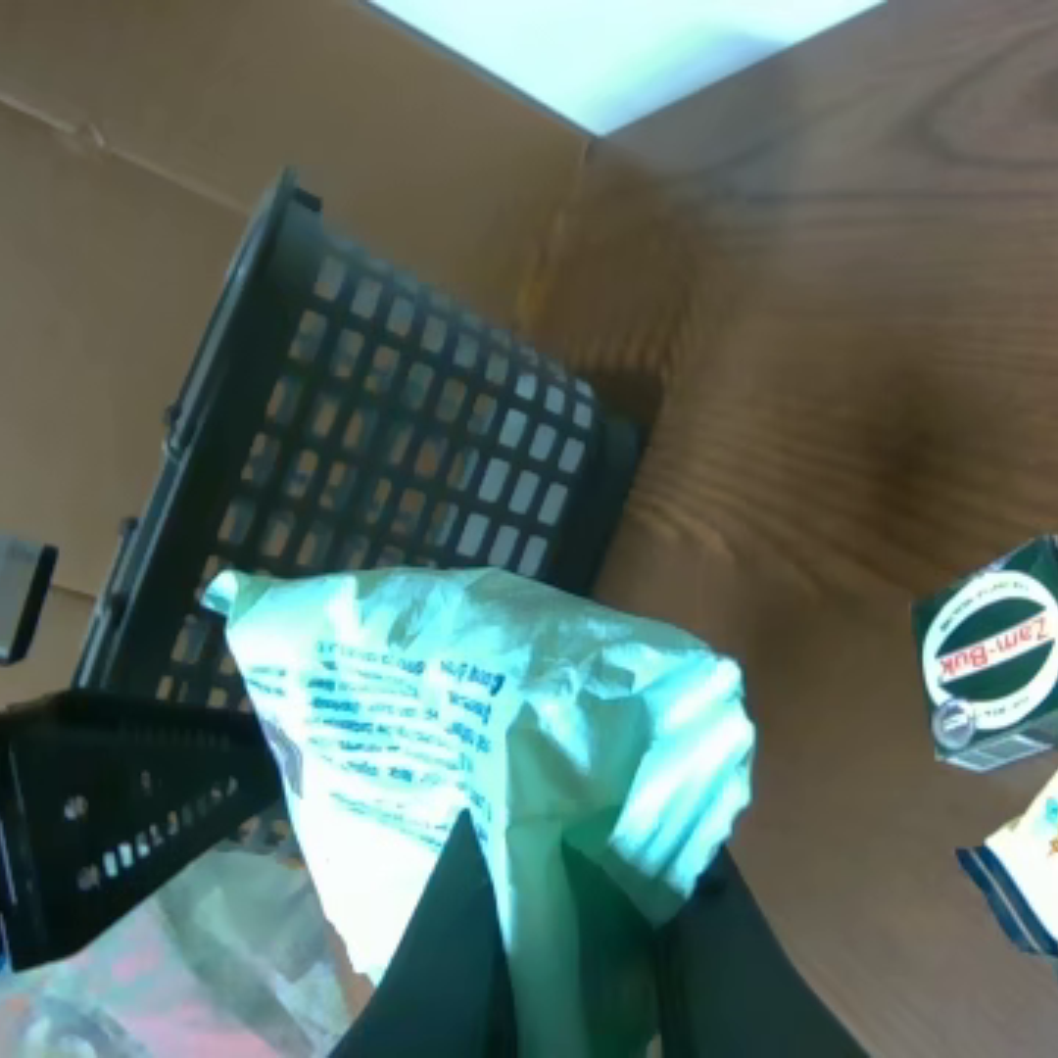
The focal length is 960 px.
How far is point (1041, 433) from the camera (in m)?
0.362
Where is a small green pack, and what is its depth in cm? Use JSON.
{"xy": [1018, 648], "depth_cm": 31.1}
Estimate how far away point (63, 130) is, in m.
0.815
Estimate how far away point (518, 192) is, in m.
0.947
